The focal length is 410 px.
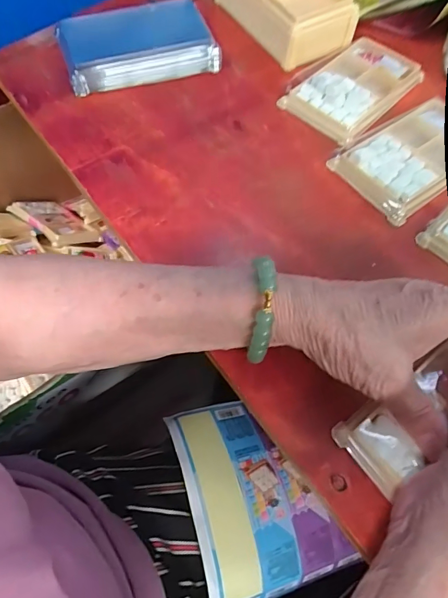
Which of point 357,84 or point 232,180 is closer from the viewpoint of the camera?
point 232,180

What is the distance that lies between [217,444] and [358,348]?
23.5 cm

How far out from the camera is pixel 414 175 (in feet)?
1.107

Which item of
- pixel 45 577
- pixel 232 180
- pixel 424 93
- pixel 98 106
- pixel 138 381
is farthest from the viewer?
pixel 138 381

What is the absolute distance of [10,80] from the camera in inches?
15.36

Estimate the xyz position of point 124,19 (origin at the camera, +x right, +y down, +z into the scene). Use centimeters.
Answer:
(-9.7, -27.3, 40.4)

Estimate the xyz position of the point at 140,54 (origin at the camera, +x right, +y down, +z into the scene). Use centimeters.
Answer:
(-7.4, -21.7, 36.8)

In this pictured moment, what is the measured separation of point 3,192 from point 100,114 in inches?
12.03

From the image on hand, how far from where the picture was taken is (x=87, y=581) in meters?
0.243

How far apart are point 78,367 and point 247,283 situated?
0.352 ft

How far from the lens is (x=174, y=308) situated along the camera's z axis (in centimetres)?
21.9

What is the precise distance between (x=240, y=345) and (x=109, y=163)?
19.7 cm

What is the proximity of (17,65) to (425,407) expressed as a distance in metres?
0.440

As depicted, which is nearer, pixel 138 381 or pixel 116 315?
pixel 116 315

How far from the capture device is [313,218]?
32.1 centimetres

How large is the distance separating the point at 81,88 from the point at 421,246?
318 mm

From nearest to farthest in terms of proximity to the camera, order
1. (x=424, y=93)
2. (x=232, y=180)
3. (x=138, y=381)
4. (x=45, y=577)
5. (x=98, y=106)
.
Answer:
(x=45, y=577) → (x=232, y=180) → (x=98, y=106) → (x=424, y=93) → (x=138, y=381)

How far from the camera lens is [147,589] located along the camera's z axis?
0.294m

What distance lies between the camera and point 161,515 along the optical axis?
35.6 cm

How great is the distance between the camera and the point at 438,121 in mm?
372

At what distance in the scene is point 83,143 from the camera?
348 mm

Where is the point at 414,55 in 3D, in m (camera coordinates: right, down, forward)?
(0.205, -0.261, 0.443)

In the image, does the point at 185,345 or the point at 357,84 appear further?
the point at 357,84
